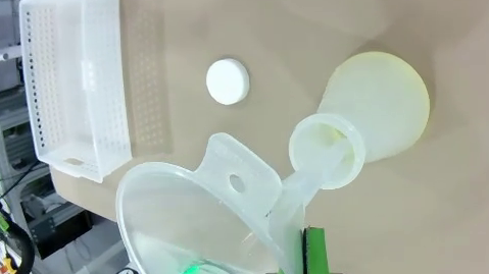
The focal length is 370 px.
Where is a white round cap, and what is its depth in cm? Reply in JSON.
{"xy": [227, 76], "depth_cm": 41.4}
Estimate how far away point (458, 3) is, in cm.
30.1
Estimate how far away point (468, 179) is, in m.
0.349
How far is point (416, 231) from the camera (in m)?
0.390
